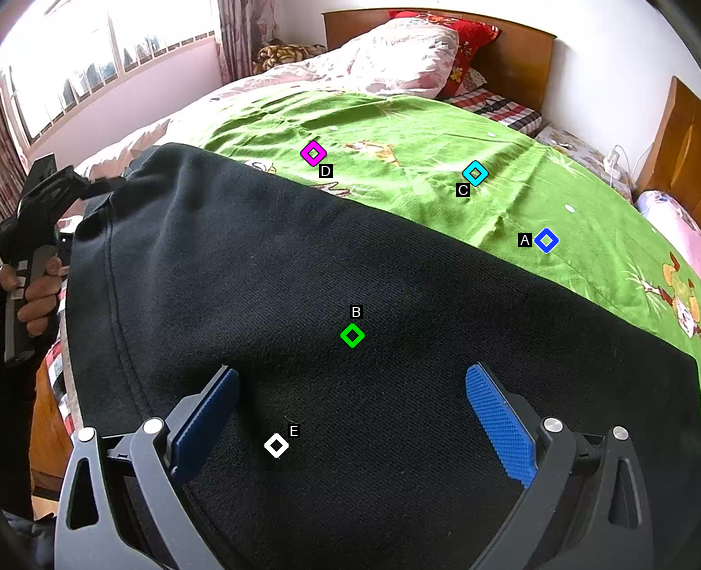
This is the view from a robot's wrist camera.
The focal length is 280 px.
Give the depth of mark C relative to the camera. About 0.217m.
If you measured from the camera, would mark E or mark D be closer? It's mark E.
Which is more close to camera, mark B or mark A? The nearer one is mark B.
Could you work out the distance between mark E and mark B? Looks like 0.060m.
